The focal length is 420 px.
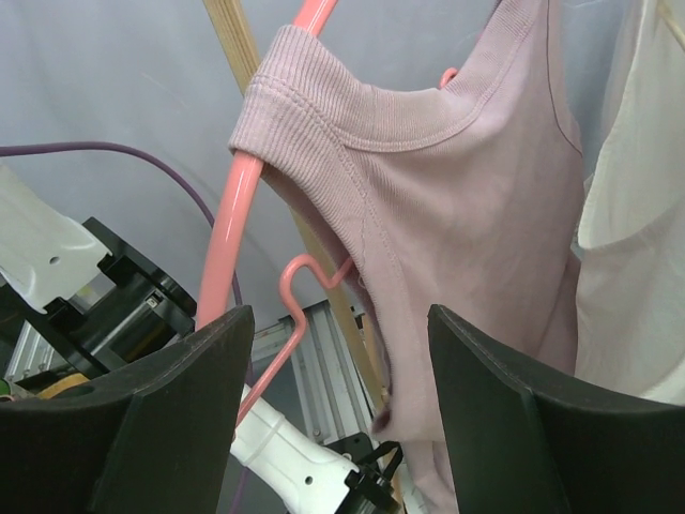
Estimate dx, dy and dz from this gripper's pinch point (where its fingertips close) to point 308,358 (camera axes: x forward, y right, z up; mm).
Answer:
(491, -50, -127)

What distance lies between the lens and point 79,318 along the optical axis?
0.991 ft

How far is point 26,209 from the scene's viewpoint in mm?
262

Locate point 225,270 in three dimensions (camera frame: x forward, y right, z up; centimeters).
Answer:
(14.4, -4.0, -0.3)

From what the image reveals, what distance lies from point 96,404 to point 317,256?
25.8 centimetres

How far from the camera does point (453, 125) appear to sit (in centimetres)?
21.3

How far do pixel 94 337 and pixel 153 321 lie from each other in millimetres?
40

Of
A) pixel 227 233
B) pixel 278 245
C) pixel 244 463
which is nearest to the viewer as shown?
pixel 227 233

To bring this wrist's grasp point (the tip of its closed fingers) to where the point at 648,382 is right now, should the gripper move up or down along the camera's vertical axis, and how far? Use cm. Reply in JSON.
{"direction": "down", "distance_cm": 4.8}

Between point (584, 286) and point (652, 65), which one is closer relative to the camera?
point (652, 65)

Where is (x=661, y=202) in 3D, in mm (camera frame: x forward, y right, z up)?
(288, 221, 41)

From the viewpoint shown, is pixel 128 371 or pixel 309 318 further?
pixel 309 318

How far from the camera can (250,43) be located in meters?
0.218

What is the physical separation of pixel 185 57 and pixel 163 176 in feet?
0.444

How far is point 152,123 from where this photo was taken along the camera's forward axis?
1.419 ft

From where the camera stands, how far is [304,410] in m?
0.586

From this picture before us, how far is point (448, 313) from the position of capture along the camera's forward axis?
0.133 metres

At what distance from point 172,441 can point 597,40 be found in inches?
23.44

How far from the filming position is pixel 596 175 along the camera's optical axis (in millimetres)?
323

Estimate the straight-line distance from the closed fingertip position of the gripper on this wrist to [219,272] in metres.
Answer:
0.044

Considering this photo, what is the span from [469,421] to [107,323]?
0.283 meters

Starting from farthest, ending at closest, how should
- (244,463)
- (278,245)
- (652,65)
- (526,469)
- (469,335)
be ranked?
1. (278,245)
2. (244,463)
3. (652,65)
4. (469,335)
5. (526,469)

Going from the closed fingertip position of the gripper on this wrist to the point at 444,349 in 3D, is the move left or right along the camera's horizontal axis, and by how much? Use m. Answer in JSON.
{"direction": "right", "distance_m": 0.032}

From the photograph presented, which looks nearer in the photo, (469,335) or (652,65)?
(469,335)

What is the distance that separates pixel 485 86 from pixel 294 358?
50.5 centimetres

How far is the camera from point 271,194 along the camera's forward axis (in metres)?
0.523

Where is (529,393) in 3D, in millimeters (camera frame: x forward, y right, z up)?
(73, 33, -23)
